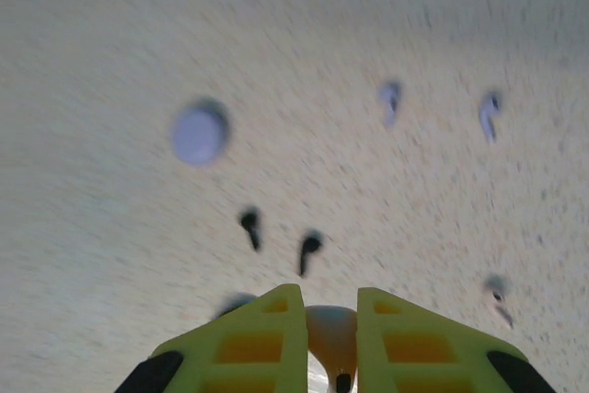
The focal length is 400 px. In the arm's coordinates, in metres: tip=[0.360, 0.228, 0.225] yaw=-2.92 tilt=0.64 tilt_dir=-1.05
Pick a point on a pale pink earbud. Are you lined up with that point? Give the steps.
Pale pink earbud: pixel (333, 335)
Spot straight below the gripper: (335, 306)
Offset right in the picture ≈ 0.000 m
Offset up in the picture ≈ -0.006 m
Picture right, in the arm's axes = (cos(yaw), sin(yaw)) = (cos(-2.92), sin(-2.92)) = (-0.976, -0.220)
Picture up, in the arm's axes = (-sin(yaw), cos(yaw)) = (0.220, -0.976)
Move = offset right × picture right + offset up × picture up = 0.000 × (-0.976, -0.220) + (-0.006) × (0.220, -0.976) = (-0.001, 0.006) m
New position = tip + move = (0.360, 0.228) + (-0.001, 0.006) = (0.359, 0.234) m
Distance to move = √((-0.001)² + 0.006²) = 0.006 m
Lined up (within 0.02 m)? 0.006 < 0.02, so yes
